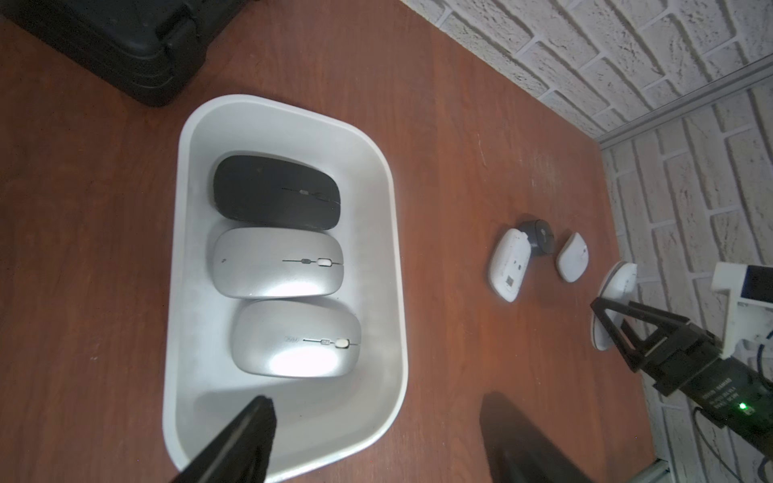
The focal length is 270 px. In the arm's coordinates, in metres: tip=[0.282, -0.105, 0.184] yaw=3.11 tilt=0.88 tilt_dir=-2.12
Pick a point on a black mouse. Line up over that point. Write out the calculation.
Black mouse: at (269, 192)
Where the gripper would land: (286, 360)
Offset right in the image ≈ -0.026 m
Offset up in the image ≈ 0.129 m
Image right, in the arm's axes = (cos(yaw), sin(yaw)) = (cos(3.11), sin(3.11)) = (-1.000, 0.032)
Image up, in the arm's axes = (-sin(yaw), cos(yaw)) = (-0.032, -1.000)
Move = offset right × image right + offset up × image up = -0.026 × (-1.000, 0.032) + 0.129 × (-0.032, -1.000) = (0.022, -0.130) m
Goal = tip + move = (0.282, -0.105) + (0.022, -0.130) = (0.304, -0.235) m
Distance to move = √(0.022² + (-0.130)²) = 0.132 m
Lined up before the move (within 0.02 m)? 0.132 ≥ 0.02, so no
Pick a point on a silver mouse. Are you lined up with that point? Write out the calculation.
Silver mouse: at (291, 339)
Where the gripper would land: (286, 360)
Offset right in the image ≈ 0.002 m
Offset up in the image ≈ 0.015 m
Image right, in the arm's axes = (cos(yaw), sin(yaw)) = (cos(3.11), sin(3.11)) = (-1.000, 0.032)
Image up, in the arm's axes = (-sin(yaw), cos(yaw)) = (-0.032, -1.000)
Move = offset right × image right + offset up × image up = 0.002 × (-1.000, 0.032) + 0.015 × (-0.032, -1.000) = (-0.002, -0.015) m
Goal = tip + move = (0.282, -0.105) + (-0.002, -0.015) = (0.280, -0.120) m
Distance to move = √((-0.002)² + (-0.015)²) = 0.015 m
Lined up (within 0.02 m)? 0.015 < 0.02, so yes
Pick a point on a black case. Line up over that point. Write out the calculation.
Black case: at (141, 42)
Where the gripper would land: (286, 360)
Offset right in the image ≈ -0.117 m
Offset up in the image ≈ 0.188 m
Image right, in the arm's axes = (cos(yaw), sin(yaw)) = (cos(3.11), sin(3.11)) = (-1.000, 0.032)
Image up, in the arm's axes = (-sin(yaw), cos(yaw)) = (-0.032, -1.000)
Move = offset right × image right + offset up × image up = -0.117 × (-1.000, 0.032) + 0.188 × (-0.032, -1.000) = (0.111, -0.192) m
Goal = tip + move = (0.282, -0.105) + (0.111, -0.192) = (0.393, -0.297) m
Distance to move = √(0.111² + (-0.192)²) = 0.222 m
Lined up before the move (within 0.02 m)? 0.222 ≥ 0.02, so no
